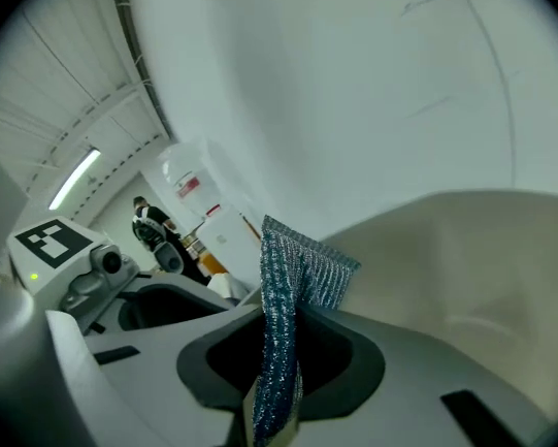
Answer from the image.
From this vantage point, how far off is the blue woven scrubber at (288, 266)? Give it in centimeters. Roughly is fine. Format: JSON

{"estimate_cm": 10}

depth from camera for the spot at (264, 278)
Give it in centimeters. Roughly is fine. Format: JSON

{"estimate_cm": 10}

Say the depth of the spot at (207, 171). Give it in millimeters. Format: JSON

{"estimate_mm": 939}

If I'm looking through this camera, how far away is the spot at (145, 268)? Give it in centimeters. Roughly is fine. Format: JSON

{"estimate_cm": 301}

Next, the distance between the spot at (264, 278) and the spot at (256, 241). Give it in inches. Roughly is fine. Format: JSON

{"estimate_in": 40}

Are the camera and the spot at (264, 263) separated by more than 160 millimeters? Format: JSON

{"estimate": false}

